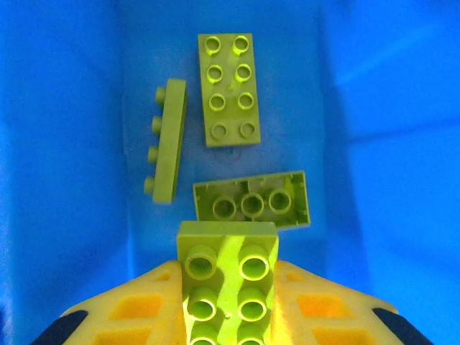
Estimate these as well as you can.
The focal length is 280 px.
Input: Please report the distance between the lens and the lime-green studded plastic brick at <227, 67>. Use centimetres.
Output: About 16.2 cm.
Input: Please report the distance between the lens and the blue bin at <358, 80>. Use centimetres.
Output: About 14.6 cm.
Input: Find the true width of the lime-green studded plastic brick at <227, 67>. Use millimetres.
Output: About 32 mm.
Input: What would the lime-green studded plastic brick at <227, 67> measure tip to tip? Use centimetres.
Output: About 6.4 cm.
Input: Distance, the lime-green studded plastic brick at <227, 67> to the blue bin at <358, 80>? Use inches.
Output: About 2.8 in.
